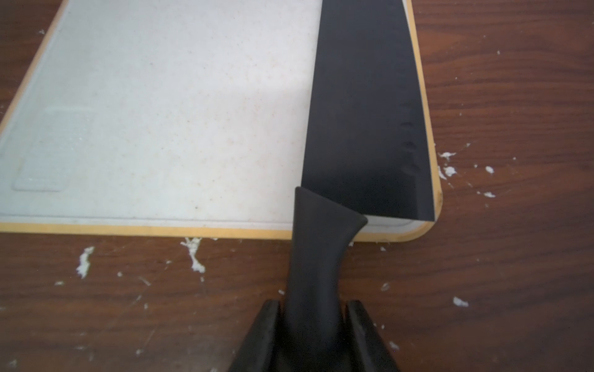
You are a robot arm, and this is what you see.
Right now, the board at [161, 113] is 0.138 meters from the gripper tips.
Looking down the gripper's axis, the fingertips are behind the blade at [367, 128] by 0.061 meters.
The left/right displacement of the blade at [367, 128] relative to the tool tip is 0.036 meters to the right.
The gripper's vertical error to the blade at [367, 128], expressed in its own frame, is 0.061 meters up.
